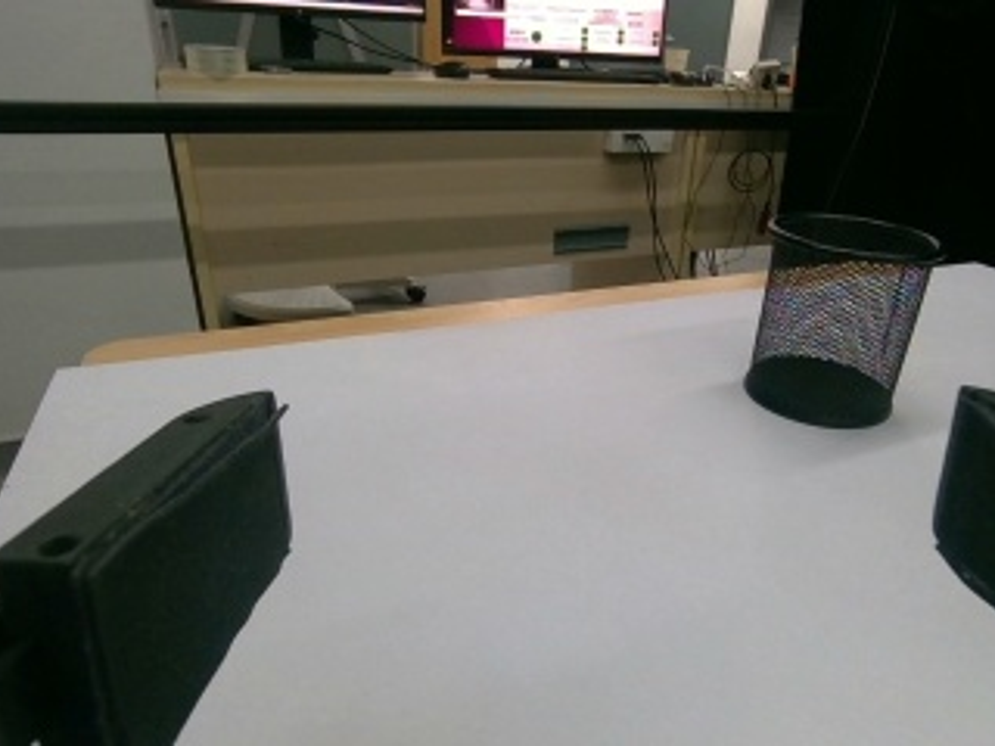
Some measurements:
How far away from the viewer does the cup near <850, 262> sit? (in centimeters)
32.7
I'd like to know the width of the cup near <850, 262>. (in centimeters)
7.5
